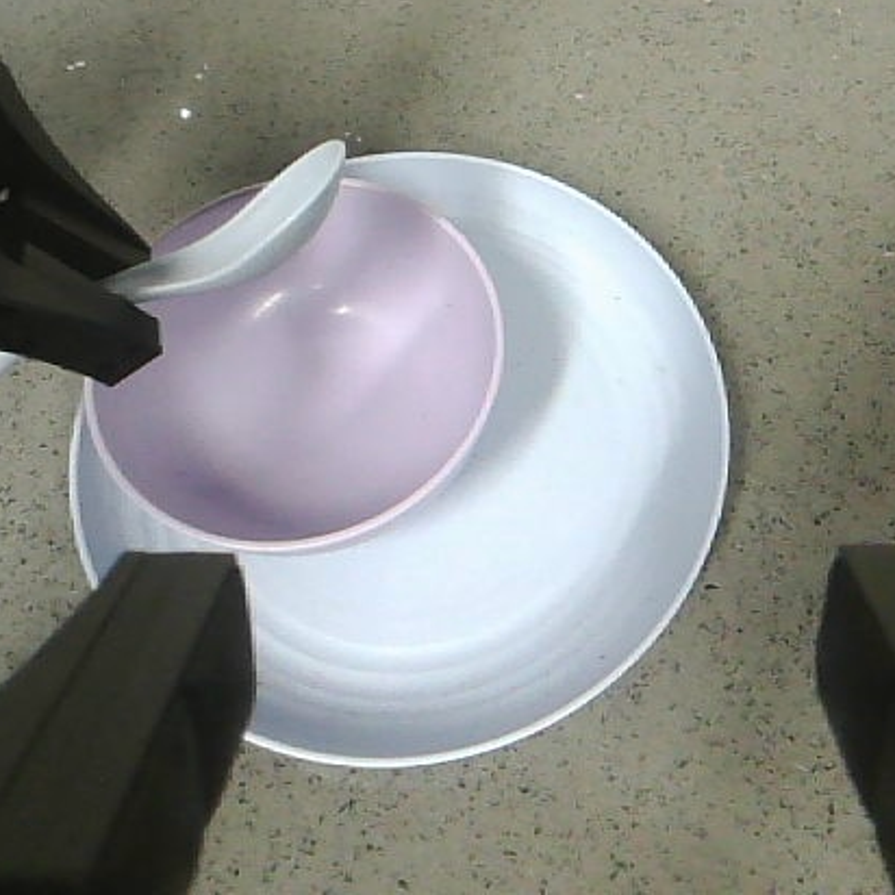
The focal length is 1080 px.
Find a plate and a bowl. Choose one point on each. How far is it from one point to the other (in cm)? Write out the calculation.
Plate: at (439, 639), depth ≈ 36.1 cm
Bowl: at (320, 394), depth ≈ 39.3 cm
Gap across the image ≈ 9.3 cm
Depth gap = 39.3 - 36.1 = 3.2 cm
Straight-line distance = sqrt(gap across the image^2 + depth gap^2) = sqrt(9.3^2 + 3.2^2) = 9.8 cm
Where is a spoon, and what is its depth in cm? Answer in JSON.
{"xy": [285, 211], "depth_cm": 30.9}
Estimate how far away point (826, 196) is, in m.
0.455
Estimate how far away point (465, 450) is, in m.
0.329
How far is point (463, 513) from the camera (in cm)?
38.0
